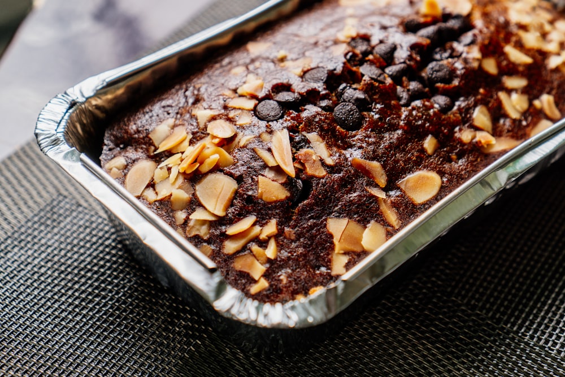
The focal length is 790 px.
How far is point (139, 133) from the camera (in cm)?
26.8
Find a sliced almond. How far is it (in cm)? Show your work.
Pixel: (283, 151)
Edge pixels: (278, 130), (290, 176)
Size in pixels = √((290 − 278)² + (176 − 130)²) = 48 px
Real size ≈ 1.5 cm
Distance from the camera = focal length × real size / size in pixels = 790 × 1.5 / 48 = 24.7 cm
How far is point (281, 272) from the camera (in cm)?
24.1
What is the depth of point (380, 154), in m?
0.260
